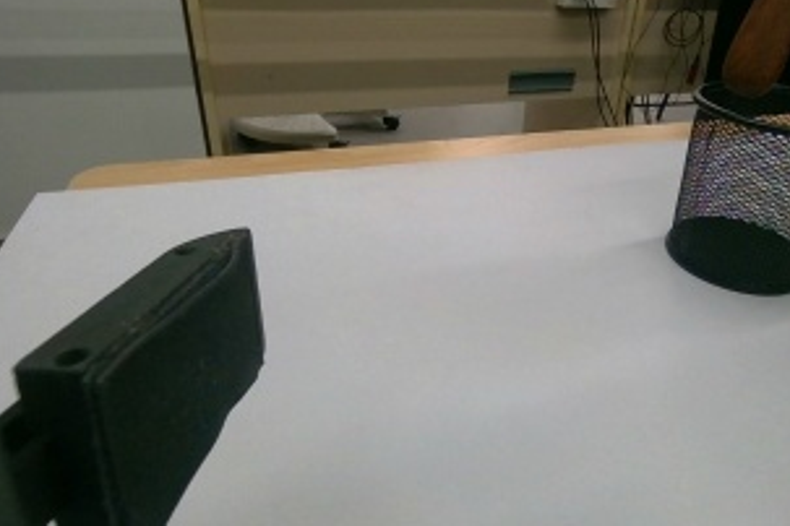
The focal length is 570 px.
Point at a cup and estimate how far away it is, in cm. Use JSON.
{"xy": [775, 141], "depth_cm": 27.7}
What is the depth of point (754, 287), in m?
0.314
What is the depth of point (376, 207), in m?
0.383
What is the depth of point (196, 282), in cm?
7.4
